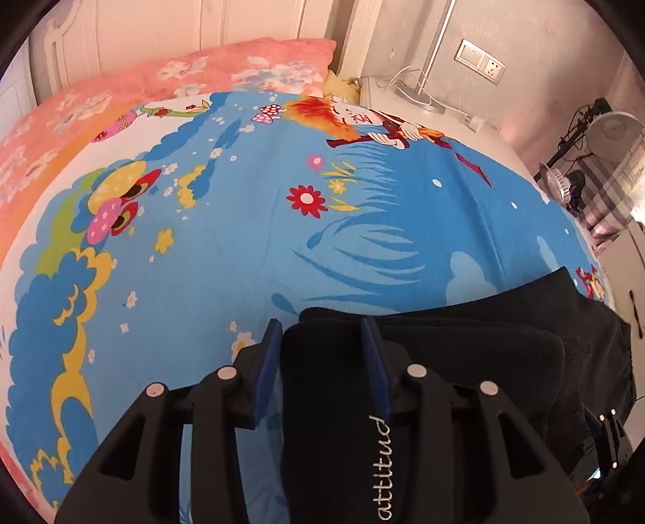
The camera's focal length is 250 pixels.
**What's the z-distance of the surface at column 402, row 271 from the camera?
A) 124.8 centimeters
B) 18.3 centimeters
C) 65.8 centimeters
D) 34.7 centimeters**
B

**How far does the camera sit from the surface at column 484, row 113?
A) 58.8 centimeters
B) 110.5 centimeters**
A

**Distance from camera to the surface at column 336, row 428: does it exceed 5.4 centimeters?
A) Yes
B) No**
A

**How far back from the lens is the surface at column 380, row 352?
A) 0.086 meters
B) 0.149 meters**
A

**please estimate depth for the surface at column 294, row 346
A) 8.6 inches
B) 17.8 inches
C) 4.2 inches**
C

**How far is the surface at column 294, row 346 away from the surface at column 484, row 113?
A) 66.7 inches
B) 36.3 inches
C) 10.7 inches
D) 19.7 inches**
B

